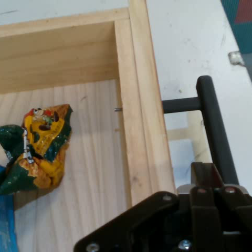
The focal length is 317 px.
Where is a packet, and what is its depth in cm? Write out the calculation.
Position in the image: (33, 147)
Endpoints: (31, 109), (32, 190)
Apparent size = √((32 − 31)² + (190 − 109)²) = 81 px
Actual size ≈ 7.4 cm
Depth = focal length × actual size ÷ apparent size = 317 × 7.4 ÷ 81 = 29.0 cm
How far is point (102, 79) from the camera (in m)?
0.358
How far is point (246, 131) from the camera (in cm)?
33.4
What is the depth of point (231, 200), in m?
0.129
